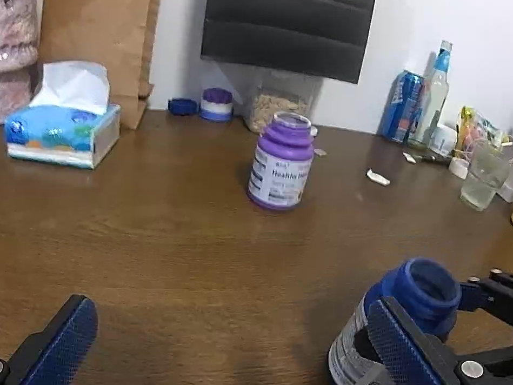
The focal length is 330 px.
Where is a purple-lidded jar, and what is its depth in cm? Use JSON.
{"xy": [282, 155], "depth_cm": 33.6}
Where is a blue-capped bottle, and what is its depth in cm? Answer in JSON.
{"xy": [436, 87], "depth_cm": 60.9}
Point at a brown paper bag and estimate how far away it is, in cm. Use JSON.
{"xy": [99, 13], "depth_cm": 42.4}
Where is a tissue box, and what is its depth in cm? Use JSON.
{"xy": [42, 133], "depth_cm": 35.0}
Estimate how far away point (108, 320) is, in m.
0.22
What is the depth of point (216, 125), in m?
0.56
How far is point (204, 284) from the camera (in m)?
0.26
